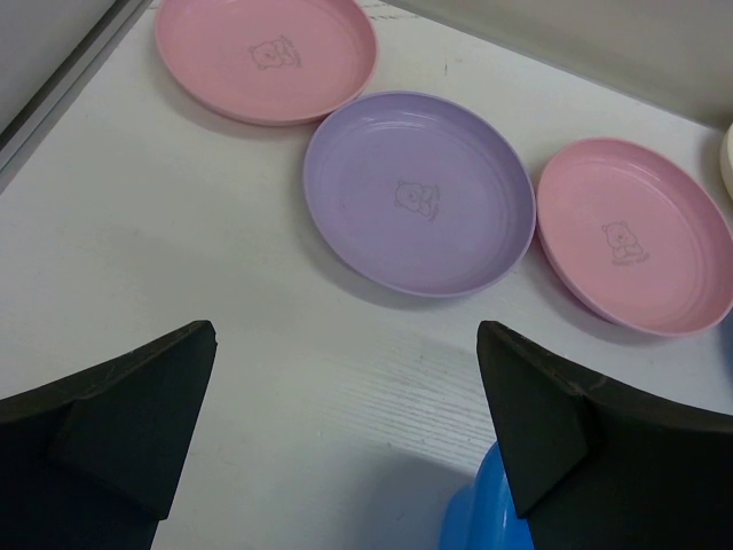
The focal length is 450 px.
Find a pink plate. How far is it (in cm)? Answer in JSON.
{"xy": [266, 62], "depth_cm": 41.9}
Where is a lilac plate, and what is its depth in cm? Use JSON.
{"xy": [420, 195], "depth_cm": 38.9}
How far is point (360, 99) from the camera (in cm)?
38.9
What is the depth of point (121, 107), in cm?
37.2
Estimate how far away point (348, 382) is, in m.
0.320
